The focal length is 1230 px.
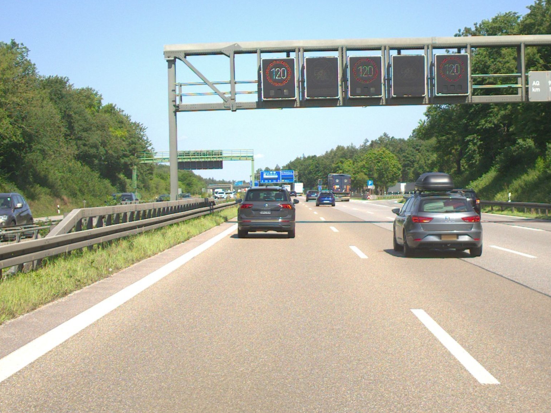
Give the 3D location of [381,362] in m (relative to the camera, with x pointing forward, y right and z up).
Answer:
(10.74, 0.93, -1.36)

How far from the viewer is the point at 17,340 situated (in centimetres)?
1225

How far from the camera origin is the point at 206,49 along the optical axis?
54.6 m

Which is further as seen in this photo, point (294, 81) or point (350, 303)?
point (294, 81)

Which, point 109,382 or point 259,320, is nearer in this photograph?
point 109,382

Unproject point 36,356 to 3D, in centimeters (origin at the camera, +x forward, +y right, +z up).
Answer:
(1117, -216, -134)

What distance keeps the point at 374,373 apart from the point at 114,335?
3618 millimetres

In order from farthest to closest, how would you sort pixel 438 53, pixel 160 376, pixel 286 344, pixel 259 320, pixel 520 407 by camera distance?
pixel 438 53, pixel 259 320, pixel 286 344, pixel 160 376, pixel 520 407

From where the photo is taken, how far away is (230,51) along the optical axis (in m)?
55.4

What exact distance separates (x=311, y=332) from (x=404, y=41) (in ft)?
140

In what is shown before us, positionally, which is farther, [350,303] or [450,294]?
[450,294]

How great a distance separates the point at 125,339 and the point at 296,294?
5585 mm

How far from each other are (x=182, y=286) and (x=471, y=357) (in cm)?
849

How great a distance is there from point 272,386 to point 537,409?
83.8 inches

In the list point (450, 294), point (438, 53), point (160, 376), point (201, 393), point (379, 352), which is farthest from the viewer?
point (438, 53)

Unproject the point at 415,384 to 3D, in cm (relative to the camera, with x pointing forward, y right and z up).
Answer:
(960, 109, -138)

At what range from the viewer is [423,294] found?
1767 cm

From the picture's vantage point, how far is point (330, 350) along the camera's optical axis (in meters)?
11.5

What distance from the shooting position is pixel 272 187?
36764 millimetres

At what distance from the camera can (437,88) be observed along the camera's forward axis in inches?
2114

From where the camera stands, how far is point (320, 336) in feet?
41.3

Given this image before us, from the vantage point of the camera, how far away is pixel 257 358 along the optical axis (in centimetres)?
1105

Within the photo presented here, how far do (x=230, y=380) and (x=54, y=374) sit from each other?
1467mm
